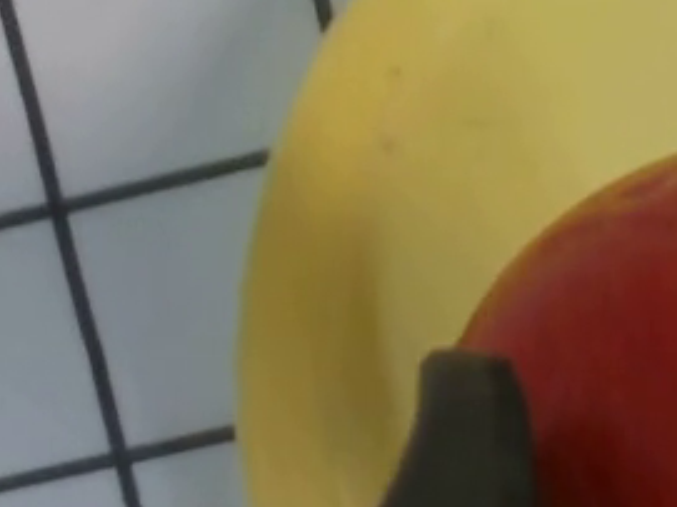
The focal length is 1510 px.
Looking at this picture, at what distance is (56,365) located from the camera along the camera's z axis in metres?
0.24

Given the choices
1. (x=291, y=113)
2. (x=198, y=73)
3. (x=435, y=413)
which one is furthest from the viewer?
(x=198, y=73)

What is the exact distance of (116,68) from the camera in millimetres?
237

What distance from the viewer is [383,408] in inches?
9.04

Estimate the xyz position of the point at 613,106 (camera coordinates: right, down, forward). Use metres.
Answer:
(0.041, -0.022, 0.225)

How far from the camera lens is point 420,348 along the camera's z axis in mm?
231

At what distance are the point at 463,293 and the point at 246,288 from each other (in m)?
0.04

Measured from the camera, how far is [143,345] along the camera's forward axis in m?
0.24

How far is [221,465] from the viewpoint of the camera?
0.24 m

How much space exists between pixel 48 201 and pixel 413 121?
0.06 m

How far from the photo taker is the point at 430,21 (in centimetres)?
22.0

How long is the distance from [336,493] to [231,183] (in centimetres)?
5.0

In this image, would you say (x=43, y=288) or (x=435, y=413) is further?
(x=43, y=288)

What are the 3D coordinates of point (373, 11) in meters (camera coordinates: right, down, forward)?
(0.005, -0.035, 0.214)

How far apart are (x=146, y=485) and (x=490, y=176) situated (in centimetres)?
7.3

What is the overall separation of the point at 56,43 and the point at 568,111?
0.08 m

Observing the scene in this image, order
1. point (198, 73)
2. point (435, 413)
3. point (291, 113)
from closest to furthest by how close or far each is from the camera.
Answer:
point (435, 413) < point (291, 113) < point (198, 73)

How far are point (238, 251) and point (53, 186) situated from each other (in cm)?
3.1

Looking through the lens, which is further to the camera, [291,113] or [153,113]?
[153,113]

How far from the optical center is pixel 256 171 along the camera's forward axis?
23.6 cm

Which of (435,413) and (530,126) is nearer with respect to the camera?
(435,413)

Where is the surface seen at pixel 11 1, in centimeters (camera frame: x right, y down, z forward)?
(-5.2, -4.0, 23.9)

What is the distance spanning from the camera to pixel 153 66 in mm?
237
